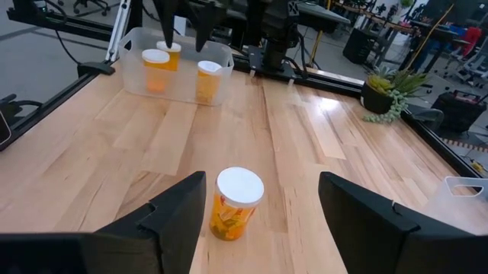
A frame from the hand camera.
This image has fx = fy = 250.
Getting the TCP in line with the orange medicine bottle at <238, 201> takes 0.6 inches left and 2.8 inches down.
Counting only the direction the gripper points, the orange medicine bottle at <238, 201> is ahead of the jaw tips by 3.5 inches.
